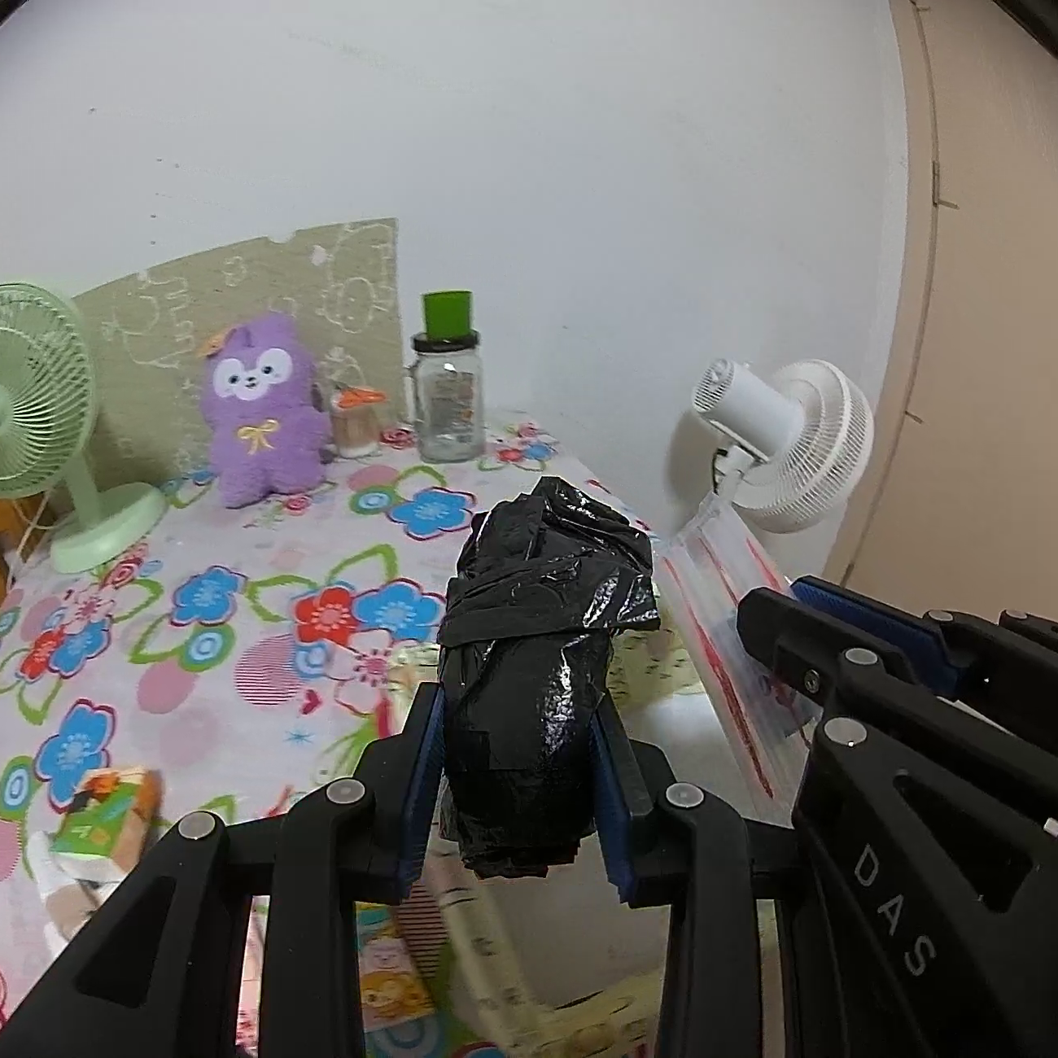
Is the green-lidded bottle less than 20 centimetres wide? True or false?
True

in this photo, which way does the purple plush have to slide to end up at the green-lidded bottle: right or left?
Right

What displacement of the green-lidded bottle at pixel (449, 391), in camera-frame left/right, up/down and forward/back, would make it coincide with the small jar at pixel (358, 424)?
Left: 11.4 centimetres, down: 1.8 centimetres, forward: 4.6 centimetres

